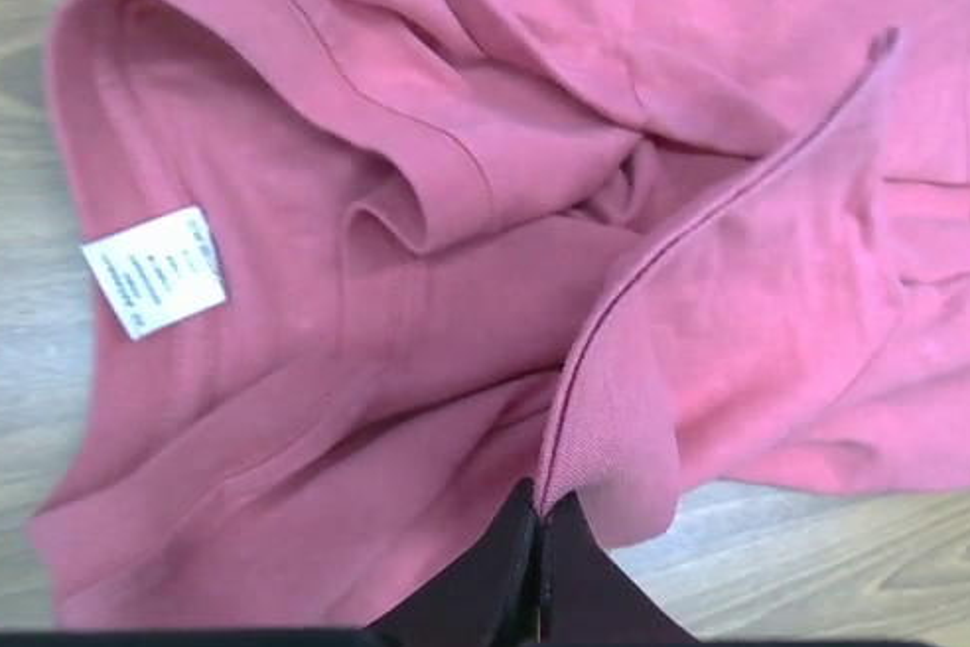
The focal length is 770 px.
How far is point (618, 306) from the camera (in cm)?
15.9
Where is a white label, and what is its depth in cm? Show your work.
Location: (154, 267)
Edges: (140, 226), (176, 322)
Apparent size = sqrt((176 - 140)**2 + (322 - 226)**2) = 103 px
Physical size ~ 2.7 cm
Distance from the camera = focal length * physical size / apparent size = 770 * 2.7 / 103 = 20.2 cm
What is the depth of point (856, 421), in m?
0.28
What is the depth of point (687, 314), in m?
0.23
